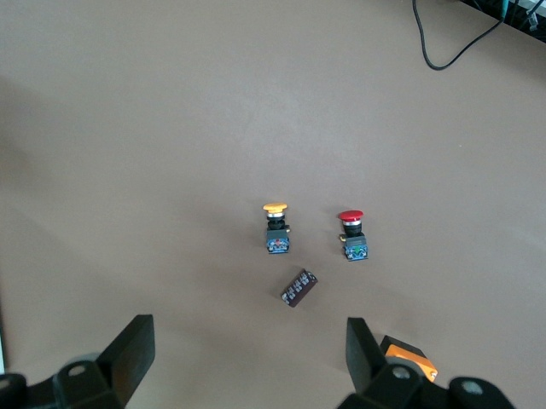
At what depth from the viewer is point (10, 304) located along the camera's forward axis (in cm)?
58.7

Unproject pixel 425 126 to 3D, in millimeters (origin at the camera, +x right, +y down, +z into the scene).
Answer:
(242, -128, 530)

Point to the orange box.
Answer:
[411,356]

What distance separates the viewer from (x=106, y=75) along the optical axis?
538mm

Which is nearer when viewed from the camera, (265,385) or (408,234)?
(408,234)

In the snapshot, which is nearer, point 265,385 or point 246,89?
point 246,89

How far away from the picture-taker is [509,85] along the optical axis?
0.519 m

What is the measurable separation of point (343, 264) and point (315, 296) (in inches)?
2.88

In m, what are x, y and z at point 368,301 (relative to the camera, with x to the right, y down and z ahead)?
(0.159, 0.164, 0.565)

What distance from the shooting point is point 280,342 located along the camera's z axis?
578mm

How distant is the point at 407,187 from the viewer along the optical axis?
21.32 inches

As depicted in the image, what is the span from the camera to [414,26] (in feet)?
1.686

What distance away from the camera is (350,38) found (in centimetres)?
51.9

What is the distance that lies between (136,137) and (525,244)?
2.207 feet

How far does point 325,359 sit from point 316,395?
7.2cm

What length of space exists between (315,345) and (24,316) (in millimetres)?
524

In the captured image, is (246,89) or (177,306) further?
(177,306)

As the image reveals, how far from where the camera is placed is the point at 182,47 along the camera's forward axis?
529 mm
